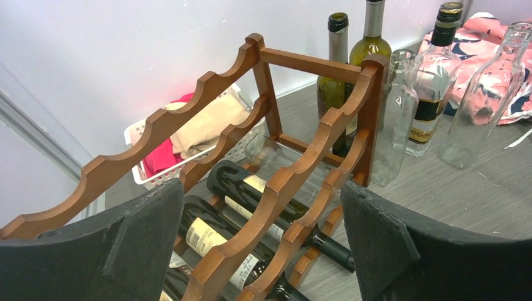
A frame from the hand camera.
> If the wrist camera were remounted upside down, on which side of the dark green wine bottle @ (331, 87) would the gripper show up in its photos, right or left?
right
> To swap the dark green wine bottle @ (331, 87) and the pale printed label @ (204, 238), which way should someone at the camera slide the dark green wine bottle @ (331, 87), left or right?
left
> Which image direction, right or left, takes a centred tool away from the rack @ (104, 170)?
right
